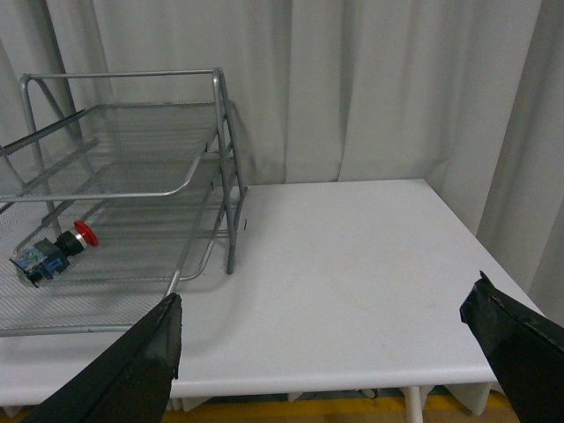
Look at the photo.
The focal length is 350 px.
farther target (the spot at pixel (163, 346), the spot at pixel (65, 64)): the spot at pixel (65, 64)
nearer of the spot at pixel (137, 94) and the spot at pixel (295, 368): the spot at pixel (295, 368)
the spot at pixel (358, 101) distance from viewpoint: 25 inches
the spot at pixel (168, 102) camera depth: 25 inches
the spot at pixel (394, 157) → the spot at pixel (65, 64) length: 25 inches
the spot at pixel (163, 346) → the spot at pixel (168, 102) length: 25 inches
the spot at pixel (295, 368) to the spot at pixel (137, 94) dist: 21 inches
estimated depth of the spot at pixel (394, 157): 28 inches
